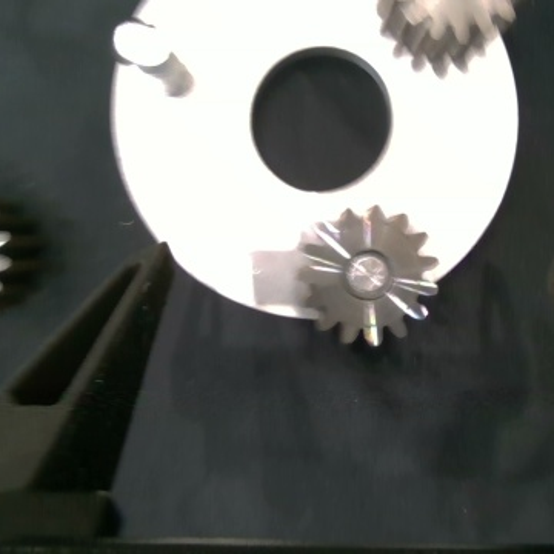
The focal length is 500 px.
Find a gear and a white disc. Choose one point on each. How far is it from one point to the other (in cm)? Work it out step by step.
Gear: pixel (367, 268), depth ≈ 13.4 cm
White disc: pixel (230, 216), depth ≈ 17.2 cm
Difference in the image plane ≈ 4.7 cm
Depth difference = 17.2 - 13.4 = 3.8 cm
Distance = √(difference in the image plane² + depth difference²) = √(4.7² + 3.8²) = 6.0 cm
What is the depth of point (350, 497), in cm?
18.8
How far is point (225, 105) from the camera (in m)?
0.169
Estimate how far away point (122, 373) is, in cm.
9.4
